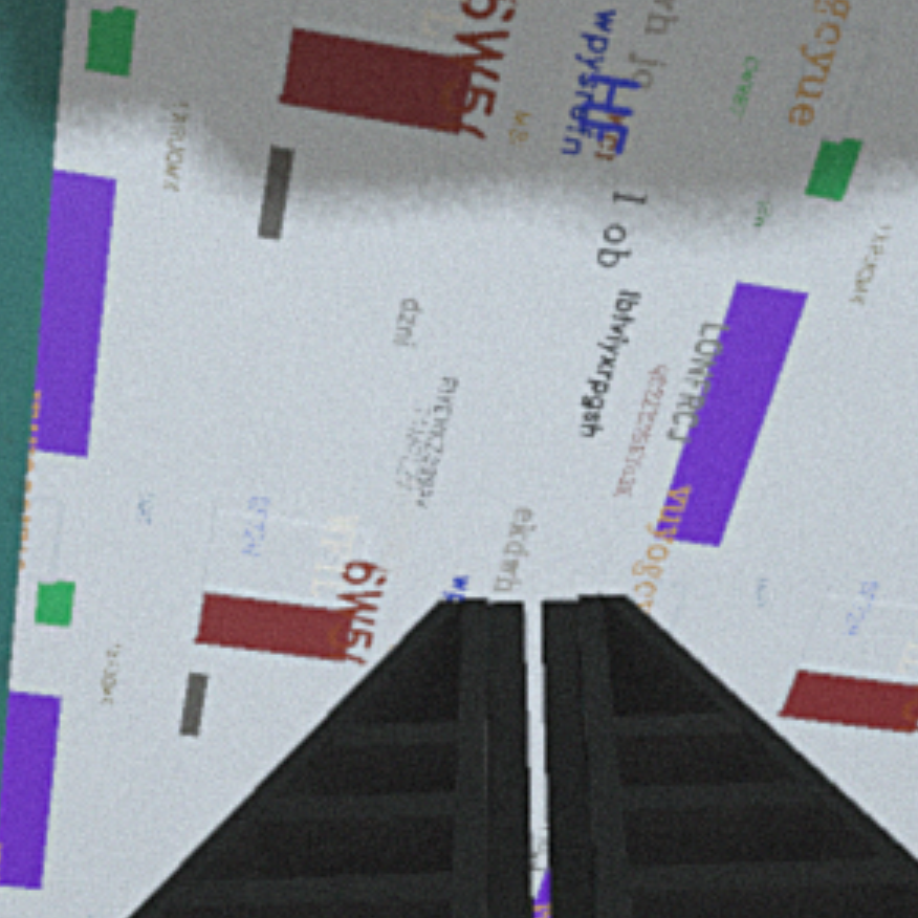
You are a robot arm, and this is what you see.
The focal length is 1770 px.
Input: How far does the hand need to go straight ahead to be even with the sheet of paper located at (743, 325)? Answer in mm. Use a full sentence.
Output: The along-axis distance from the fingertips to the sheet of paper located at (743, 325) works out to 79 mm.
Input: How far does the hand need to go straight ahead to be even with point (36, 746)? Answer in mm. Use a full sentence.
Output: The along-axis distance from the fingertips to point (36, 746) works out to 80 mm.
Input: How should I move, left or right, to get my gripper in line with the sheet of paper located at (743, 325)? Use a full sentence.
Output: With respect to the fingers, the sheet of paper located at (743, 325) is located on the right.
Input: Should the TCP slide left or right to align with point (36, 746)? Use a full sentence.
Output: To bring the tool in line with point (36, 746), nudge it left.
